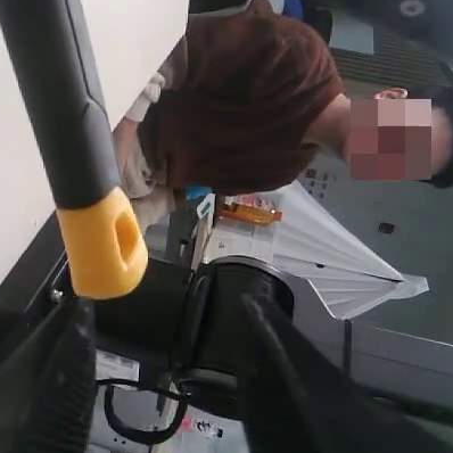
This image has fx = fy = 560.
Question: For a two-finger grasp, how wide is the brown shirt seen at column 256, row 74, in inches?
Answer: My estimate is 10.7 inches.

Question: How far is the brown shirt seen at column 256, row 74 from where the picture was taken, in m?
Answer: Somewhere near 0.989 meters.

